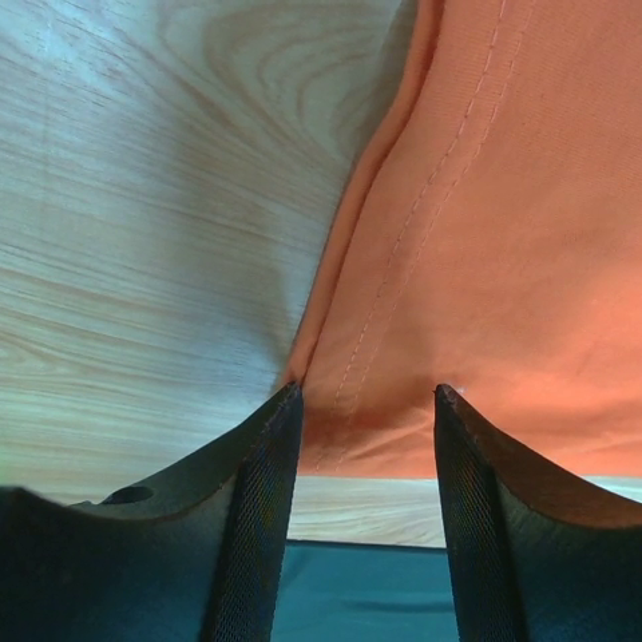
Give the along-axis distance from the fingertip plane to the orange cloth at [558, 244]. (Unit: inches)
Roughly 0.7 in.
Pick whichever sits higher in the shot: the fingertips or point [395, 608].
The fingertips.
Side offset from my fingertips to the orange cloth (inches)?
Right by 1.9 in.
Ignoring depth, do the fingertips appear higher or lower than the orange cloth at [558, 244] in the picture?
Lower.
